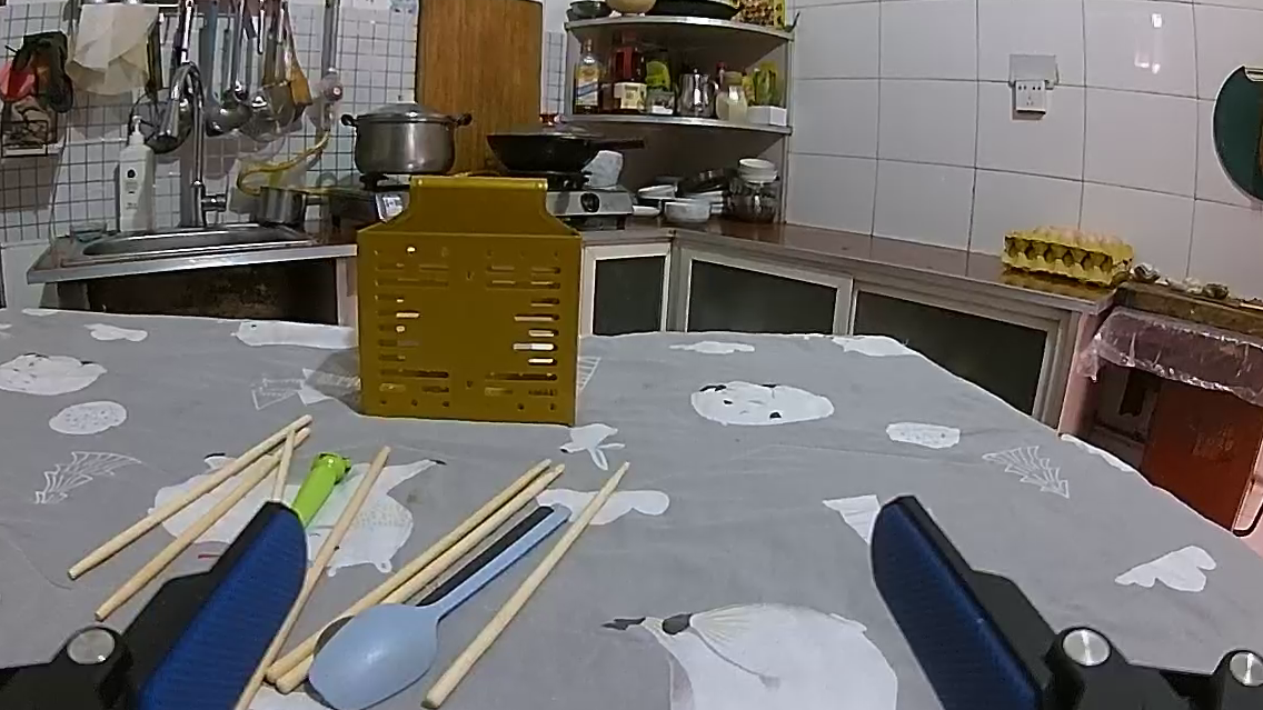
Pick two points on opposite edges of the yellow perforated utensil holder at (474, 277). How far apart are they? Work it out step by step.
Actual size ≈ 15.0 cm
Opposite edges: (358, 295), (578, 302)
Size in pixels = √((578 − 358)² + (302 − 295)²) = 220 px
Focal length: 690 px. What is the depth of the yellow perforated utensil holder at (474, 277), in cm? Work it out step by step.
Distance from the camera = focal length × actual size / size in pixels = 690 × 15.0 / 220 = 47.0 cm
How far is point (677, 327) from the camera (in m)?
1.85
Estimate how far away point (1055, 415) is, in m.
1.06
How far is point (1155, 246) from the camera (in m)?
1.28
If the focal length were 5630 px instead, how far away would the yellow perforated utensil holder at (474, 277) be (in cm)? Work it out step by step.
Distance from the camera = focal length × actual size / size in pixels = 5630 × 15.0 / 220 = 383.9 cm
